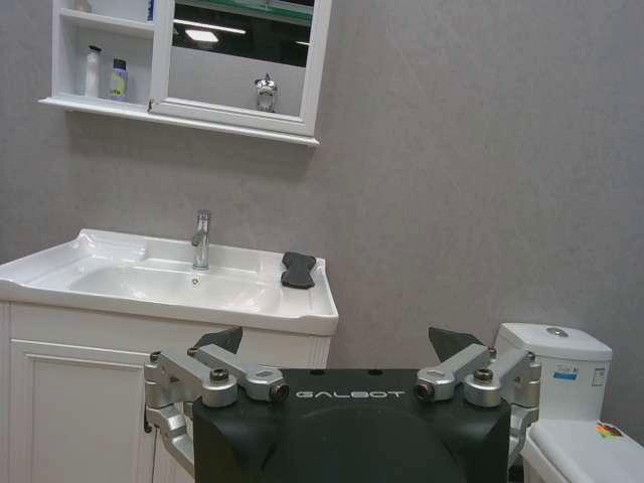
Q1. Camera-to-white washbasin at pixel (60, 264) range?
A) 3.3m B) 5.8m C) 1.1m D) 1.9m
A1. C

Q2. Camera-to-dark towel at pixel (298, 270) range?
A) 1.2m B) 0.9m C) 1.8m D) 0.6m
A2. A

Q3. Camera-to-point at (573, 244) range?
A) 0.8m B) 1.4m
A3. B

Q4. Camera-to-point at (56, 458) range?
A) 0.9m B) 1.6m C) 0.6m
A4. A

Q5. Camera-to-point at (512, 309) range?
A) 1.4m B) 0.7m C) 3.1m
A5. A

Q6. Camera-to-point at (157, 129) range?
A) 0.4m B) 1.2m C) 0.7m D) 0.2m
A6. B

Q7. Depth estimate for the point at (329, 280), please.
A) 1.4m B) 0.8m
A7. A

